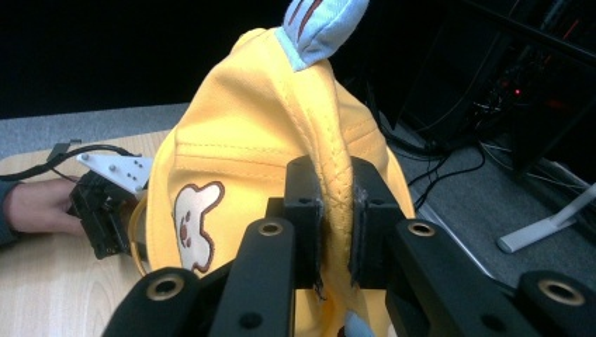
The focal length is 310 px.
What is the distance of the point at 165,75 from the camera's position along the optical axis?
53.89 inches

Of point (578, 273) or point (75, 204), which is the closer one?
point (75, 204)

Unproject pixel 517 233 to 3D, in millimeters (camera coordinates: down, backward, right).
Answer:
(284, -1330, 973)

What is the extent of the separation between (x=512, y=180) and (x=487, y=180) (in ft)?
0.524

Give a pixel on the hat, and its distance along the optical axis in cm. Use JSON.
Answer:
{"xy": [267, 162], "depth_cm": 12.2}

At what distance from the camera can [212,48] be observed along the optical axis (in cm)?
136.5

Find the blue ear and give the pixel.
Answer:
(319, 27)

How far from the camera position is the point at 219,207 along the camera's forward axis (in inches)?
5.05

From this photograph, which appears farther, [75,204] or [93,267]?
[93,267]

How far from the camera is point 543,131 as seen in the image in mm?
1401

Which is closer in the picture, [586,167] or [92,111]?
[92,111]

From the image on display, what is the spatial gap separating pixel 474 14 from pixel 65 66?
1503 mm

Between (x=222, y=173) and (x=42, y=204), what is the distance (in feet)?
1.173

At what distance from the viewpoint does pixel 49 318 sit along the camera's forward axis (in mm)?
345

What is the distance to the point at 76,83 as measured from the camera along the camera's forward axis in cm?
125.1

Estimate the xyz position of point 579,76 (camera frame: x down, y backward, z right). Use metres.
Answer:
(-0.407, -1.331, 1.242)

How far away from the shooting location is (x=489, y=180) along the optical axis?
1.626 m

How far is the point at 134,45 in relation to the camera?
4.023 feet

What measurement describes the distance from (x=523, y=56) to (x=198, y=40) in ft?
5.534
